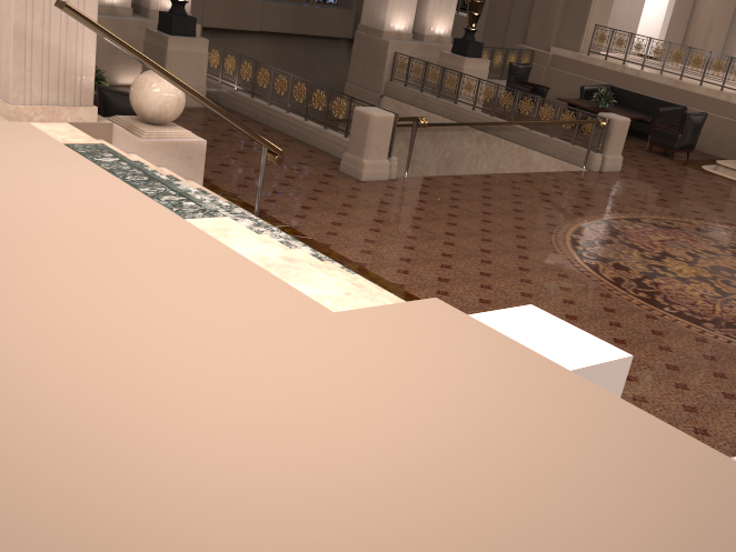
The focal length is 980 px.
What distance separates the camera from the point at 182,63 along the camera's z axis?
14262 mm

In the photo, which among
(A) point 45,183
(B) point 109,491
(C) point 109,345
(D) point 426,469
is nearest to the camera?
(B) point 109,491

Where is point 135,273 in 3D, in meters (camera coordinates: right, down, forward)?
(-1.25, -0.01, 5.27)

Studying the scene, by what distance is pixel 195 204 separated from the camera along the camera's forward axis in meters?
6.65

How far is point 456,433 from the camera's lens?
414 centimetres

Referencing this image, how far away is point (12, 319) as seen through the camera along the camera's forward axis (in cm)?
448

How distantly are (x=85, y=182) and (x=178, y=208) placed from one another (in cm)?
71

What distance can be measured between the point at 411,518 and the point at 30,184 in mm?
4065

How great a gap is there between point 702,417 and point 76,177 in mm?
4784

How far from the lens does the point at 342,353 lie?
4.74 metres

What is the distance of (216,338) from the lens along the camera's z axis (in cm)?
466

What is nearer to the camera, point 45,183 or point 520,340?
point 520,340

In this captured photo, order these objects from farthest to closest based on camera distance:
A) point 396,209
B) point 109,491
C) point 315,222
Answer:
point 396,209 → point 315,222 → point 109,491

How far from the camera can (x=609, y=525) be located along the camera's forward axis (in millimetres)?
3636

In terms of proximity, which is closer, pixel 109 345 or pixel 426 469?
pixel 426 469

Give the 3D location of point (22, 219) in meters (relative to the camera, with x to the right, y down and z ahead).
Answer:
(-2.02, -0.33, 5.79)

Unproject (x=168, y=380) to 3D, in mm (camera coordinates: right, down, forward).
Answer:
(-853, 447, 4160)

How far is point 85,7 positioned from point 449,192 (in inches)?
217

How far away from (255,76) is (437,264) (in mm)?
6179

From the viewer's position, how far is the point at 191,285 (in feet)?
17.2

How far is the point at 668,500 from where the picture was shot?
3.90 metres

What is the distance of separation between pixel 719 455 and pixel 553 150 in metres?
11.8

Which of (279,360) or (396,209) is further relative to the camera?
(396,209)
